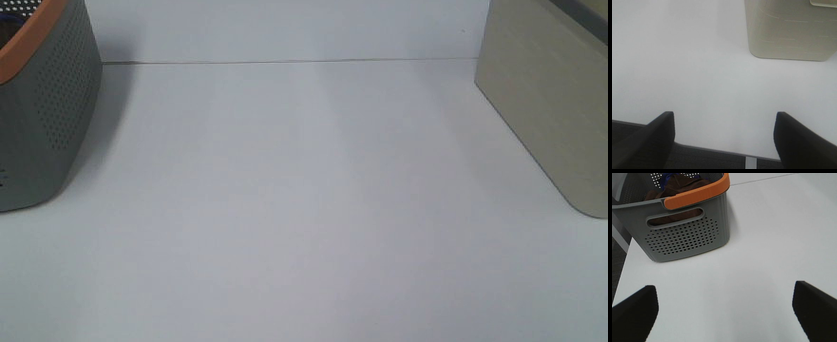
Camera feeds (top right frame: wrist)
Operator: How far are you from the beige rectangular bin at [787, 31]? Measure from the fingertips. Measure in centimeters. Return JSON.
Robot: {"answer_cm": 31.4}
